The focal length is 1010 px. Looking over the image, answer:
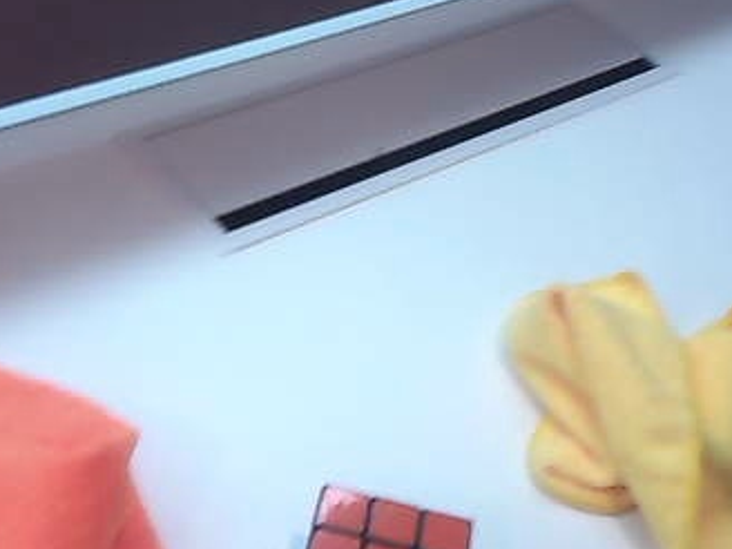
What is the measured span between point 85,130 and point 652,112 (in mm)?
378

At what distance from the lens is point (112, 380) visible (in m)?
0.47

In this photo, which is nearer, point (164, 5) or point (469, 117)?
point (164, 5)

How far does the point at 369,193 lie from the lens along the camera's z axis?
590mm

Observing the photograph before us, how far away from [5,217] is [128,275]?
77 mm

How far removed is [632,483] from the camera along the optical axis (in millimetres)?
431

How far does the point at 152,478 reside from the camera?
1.411ft

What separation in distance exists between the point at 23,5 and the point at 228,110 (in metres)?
0.14

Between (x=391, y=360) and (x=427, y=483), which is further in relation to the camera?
(x=391, y=360)

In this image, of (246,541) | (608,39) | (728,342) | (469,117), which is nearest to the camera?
(246,541)

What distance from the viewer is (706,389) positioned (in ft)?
1.56

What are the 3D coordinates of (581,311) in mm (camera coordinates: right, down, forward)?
(97, 17, 457)

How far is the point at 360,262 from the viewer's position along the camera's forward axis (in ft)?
1.79

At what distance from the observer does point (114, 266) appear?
1.697 feet

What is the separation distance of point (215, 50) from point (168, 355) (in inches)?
9.36

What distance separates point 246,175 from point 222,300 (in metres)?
0.10

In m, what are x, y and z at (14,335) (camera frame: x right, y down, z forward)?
(-0.166, 0.029, 0.474)

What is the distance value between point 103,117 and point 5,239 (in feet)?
0.39

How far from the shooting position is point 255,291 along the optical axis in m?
0.52

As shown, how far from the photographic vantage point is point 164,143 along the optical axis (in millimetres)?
593

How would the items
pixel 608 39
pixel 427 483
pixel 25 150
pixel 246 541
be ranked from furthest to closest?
1. pixel 608 39
2. pixel 25 150
3. pixel 427 483
4. pixel 246 541

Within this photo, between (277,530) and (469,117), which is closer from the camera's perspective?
(277,530)

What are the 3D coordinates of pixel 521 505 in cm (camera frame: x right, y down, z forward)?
(6.8, 10.2, 44.9)
